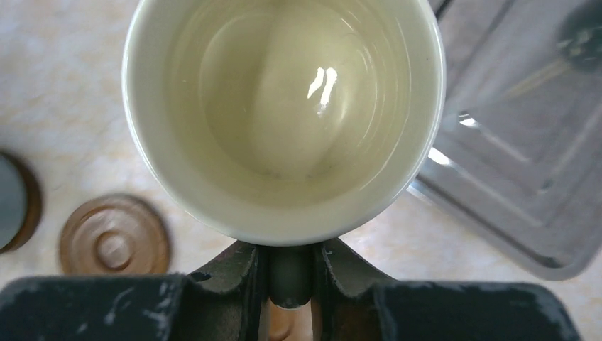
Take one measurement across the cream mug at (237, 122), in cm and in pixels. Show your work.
Physical size ~ 9.1 cm
Edge pixels: (128, 122), (438, 122)
Size in the image = 438 - 128 = 310 px
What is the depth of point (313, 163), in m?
0.13
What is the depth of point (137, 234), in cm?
29.6
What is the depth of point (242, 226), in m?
0.09
